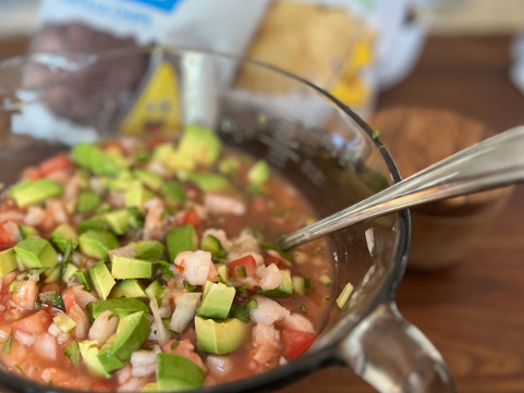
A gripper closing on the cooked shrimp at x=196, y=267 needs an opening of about 0.015 metres.
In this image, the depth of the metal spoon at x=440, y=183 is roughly 0.300 metres.
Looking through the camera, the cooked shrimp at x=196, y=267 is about 0.340 metres away.
